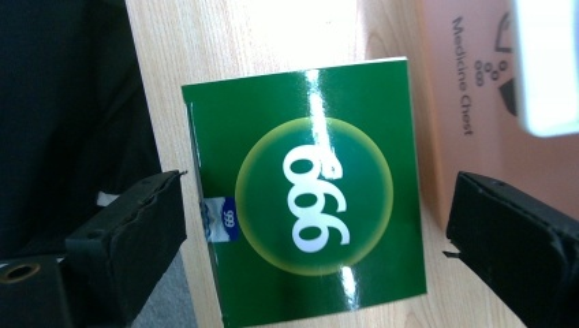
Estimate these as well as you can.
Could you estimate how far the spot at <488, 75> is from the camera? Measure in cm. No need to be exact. 12
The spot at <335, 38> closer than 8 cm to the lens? no
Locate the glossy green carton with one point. <314, 190>
